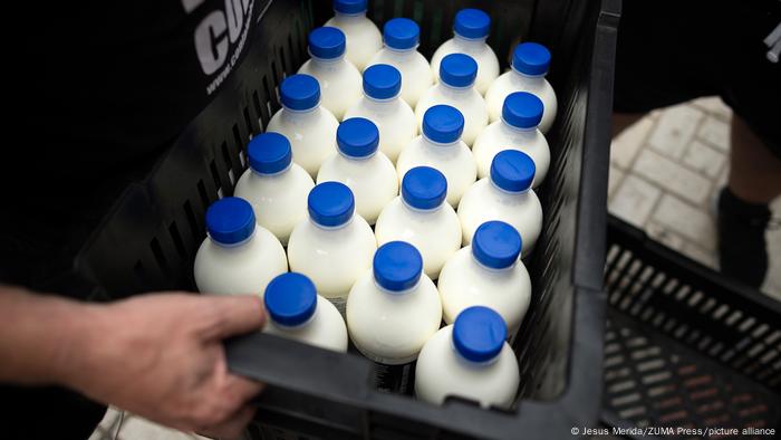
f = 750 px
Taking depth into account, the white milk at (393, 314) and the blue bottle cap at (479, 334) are 0.080 metres apart.
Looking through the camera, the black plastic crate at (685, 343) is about 1.044 metres away.
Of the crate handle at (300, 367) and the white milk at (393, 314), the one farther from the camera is the white milk.
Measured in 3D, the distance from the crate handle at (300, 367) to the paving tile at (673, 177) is 0.982 metres.
